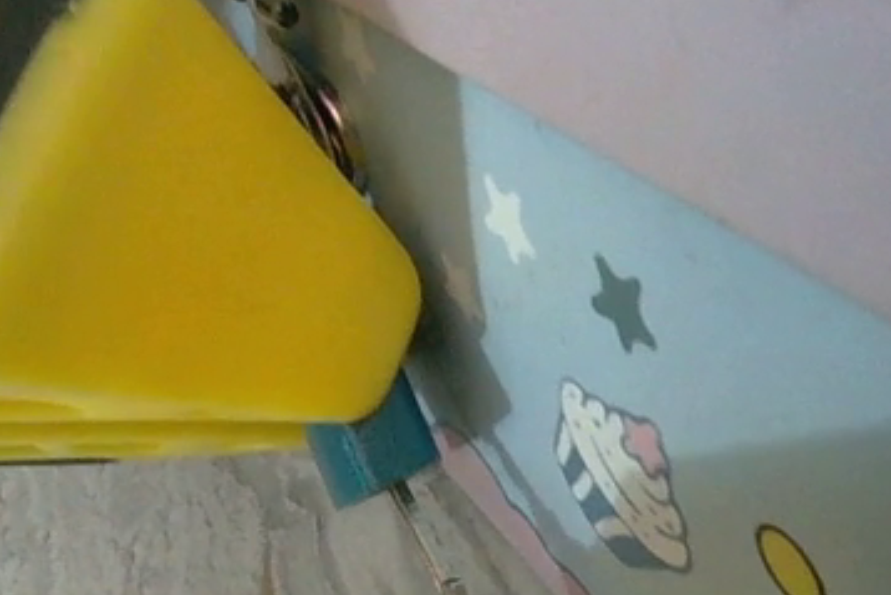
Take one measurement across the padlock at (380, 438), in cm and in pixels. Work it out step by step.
True size ≈ 1.1 cm
Opposite edges: (320, 469), (424, 416)
Apparent size = sqrt((424 - 320)^2 + (469 - 416)^2) = 117 px
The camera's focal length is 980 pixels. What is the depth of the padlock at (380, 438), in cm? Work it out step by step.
Depth = focal length * true size / apparent size = 980 * 1.1 / 117 = 9.2 cm
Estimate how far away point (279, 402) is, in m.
0.080
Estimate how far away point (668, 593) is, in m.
0.082
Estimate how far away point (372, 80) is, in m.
0.083
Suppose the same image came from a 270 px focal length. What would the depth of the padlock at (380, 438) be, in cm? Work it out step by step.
Depth = focal length * true size / apparent size = 270 * 1.1 / 117 = 2.5 cm
